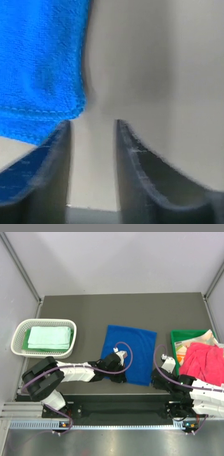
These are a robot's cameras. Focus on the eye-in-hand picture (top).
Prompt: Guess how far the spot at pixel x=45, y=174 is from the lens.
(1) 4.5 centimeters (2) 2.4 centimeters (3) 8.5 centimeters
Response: (3) 8.5 centimeters

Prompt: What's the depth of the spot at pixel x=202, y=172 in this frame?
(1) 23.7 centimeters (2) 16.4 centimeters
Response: (2) 16.4 centimeters

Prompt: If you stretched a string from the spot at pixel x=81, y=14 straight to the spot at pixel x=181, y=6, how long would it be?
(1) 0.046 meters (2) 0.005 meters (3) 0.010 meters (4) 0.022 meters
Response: (1) 0.046 meters

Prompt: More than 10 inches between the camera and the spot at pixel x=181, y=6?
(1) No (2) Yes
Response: (1) No

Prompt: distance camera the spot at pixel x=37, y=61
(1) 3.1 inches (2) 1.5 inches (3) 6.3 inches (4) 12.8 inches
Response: (3) 6.3 inches

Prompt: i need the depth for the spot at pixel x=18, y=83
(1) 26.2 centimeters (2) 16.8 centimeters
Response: (2) 16.8 centimeters

